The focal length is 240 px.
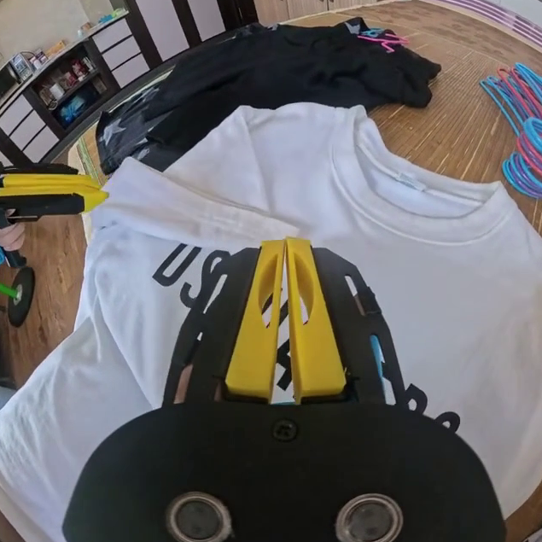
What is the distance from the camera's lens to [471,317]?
14.9 centimetres

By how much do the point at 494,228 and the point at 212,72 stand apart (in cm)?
52.6

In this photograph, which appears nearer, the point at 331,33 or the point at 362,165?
the point at 362,165

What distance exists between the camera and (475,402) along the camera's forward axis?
124mm

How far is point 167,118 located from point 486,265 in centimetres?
43.8

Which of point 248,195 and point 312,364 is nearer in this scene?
point 312,364

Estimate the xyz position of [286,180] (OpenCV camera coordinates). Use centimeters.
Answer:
(1.5, -8.9, 22.4)

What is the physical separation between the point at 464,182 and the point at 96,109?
275.5 cm

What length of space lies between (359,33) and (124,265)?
63.9 centimetres

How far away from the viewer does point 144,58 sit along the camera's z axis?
152.2 centimetres

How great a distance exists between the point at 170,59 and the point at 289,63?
8.088 ft

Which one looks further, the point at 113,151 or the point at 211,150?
the point at 113,151

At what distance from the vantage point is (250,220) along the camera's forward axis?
8.39 inches

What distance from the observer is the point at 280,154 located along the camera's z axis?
0.235 metres

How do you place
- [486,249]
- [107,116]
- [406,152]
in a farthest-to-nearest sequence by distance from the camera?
[107,116], [406,152], [486,249]

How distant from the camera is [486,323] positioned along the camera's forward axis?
143 millimetres

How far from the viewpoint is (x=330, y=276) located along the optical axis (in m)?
0.092

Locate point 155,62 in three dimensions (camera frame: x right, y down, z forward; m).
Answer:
(-1.175, -1.972, 1.620)

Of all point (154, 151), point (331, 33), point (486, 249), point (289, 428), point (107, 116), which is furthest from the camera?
point (107, 116)

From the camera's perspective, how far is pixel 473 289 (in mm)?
156

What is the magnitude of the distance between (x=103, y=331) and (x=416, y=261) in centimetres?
29.6

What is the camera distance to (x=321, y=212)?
0.677 feet

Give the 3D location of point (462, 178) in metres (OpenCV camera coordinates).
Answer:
(0.210, -0.096, 0.198)
